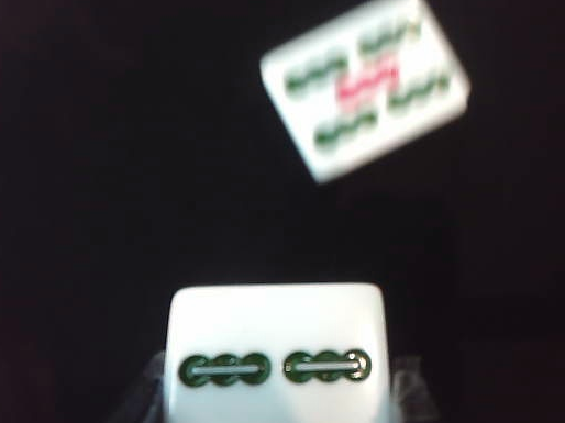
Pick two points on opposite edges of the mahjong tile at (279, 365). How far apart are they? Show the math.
Real span ≈ 4.2 cm
Opposite edges: (164, 365), (388, 365)
Span in pixels = 388 − 164 = 224 px
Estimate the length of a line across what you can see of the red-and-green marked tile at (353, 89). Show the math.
Real span ≈ 4.6 cm
Opposite edges: (285, 125), (448, 40)
Span in pixels = √((448 − 285)² + (125 − 40)²) = 184 px
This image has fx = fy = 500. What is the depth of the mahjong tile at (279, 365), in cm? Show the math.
Distance from the camera = focal length × real span / span in pixels = 500 × 4.2 / 224 = 9.4 cm
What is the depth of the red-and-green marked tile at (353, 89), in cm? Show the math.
Distance from the camera = focal length × real span / span in pixels = 500 × 4.6 / 184 = 12.5 cm
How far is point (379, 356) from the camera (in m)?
0.097
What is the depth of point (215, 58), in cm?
14.5
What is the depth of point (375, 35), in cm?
12.6
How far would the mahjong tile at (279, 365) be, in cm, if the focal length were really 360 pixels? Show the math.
Distance from the camera = focal length × real span / span in pixels = 360 × 4.2 / 224 = 6.8 cm
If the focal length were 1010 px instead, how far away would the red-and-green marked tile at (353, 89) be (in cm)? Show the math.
Distance from the camera = focal length × real span / span in pixels = 1010 × 4.6 / 184 = 25.2 cm
